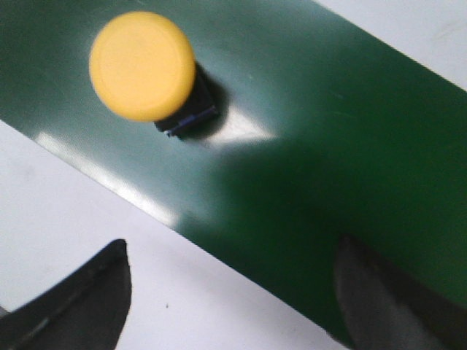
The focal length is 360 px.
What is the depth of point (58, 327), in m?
0.070
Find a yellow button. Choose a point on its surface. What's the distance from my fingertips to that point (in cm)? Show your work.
Where the fingertips would meet: at (240, 265), depth ≈ 11.7 cm
Yellow button: at (141, 58), depth ≈ 13.0 cm
Forward = object depth − fingertip depth = 13.0 − 11.7 = 1.3 cm
Right of the fingertips ≈ -3.5 cm
Down from the fingertips ≈ -7.1 cm
Distance = √(forward² + right² + down²) = √(1.3² + (-3.5)² + (-7.1)²) = 8.0 cm
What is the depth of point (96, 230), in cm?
28.1
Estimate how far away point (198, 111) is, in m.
0.182
